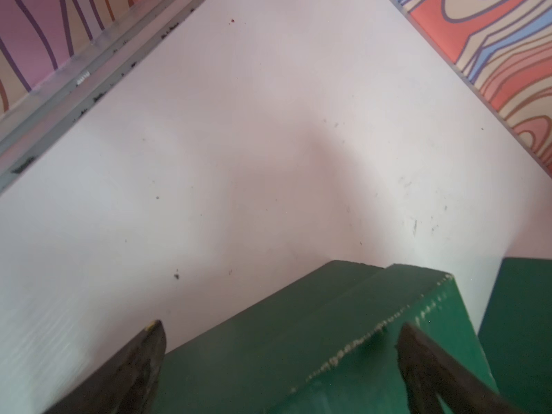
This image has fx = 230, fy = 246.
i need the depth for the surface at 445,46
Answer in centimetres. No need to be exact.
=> Depth: 32 centimetres.
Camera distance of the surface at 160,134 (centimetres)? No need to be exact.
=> It's 20 centimetres away.
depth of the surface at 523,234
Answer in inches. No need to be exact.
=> 12 inches or so.
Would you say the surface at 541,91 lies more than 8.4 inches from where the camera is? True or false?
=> true
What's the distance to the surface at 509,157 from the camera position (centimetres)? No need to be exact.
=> Looks like 32 centimetres.
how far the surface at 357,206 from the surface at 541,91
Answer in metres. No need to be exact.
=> Best guess: 0.31 metres.
